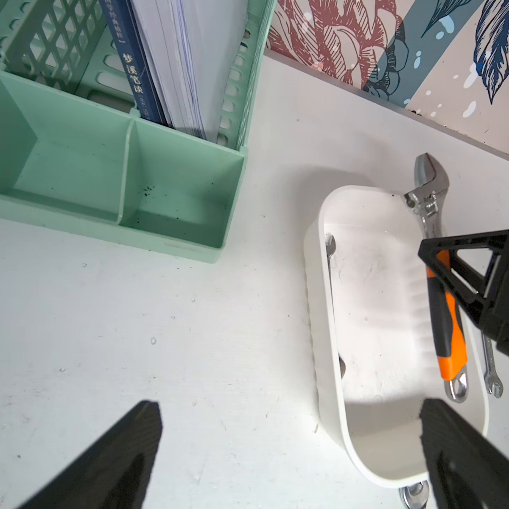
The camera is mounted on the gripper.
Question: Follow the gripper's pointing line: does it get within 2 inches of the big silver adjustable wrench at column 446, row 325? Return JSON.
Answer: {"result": false}

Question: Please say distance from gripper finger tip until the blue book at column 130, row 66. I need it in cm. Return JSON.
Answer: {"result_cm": 19.9}

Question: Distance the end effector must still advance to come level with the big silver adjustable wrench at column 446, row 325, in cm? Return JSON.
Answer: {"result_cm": 12.1}

